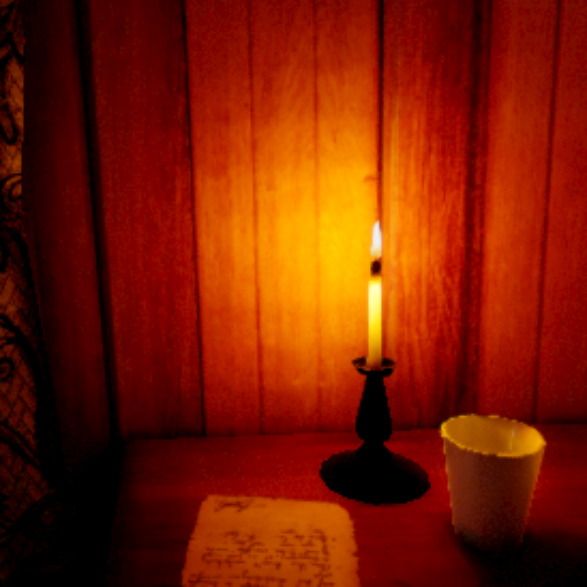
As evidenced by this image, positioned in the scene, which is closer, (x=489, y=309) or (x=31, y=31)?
(x=31, y=31)

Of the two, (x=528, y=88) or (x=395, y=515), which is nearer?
(x=395, y=515)

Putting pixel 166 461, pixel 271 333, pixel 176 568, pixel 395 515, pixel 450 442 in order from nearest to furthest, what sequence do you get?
pixel 176 568
pixel 450 442
pixel 395 515
pixel 166 461
pixel 271 333

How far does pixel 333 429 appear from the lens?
49.0 inches

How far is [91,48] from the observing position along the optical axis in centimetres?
102

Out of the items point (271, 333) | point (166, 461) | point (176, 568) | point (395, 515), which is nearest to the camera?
point (176, 568)

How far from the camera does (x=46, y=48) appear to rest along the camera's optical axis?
3.29 feet

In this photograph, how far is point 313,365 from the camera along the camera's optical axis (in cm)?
121

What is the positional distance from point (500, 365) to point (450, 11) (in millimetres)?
578

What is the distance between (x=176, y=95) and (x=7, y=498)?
68 centimetres

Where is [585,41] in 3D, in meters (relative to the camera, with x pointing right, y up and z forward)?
(0.42, 0.38, 1.15)

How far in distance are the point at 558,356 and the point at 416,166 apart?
407mm

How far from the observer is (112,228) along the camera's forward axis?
3.58ft

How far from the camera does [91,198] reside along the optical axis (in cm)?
107

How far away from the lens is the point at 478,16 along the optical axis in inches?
43.8

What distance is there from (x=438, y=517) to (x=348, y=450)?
19 centimetres

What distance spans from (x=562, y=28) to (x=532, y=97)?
0.11 metres

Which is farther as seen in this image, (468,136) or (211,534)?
(468,136)

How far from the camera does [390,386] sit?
4.07 ft

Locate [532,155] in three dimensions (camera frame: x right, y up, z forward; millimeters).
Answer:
(357, 219, 1181)

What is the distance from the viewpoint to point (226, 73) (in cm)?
106

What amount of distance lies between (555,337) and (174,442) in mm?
657

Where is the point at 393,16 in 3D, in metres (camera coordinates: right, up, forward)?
(0.14, 0.42, 1.09)
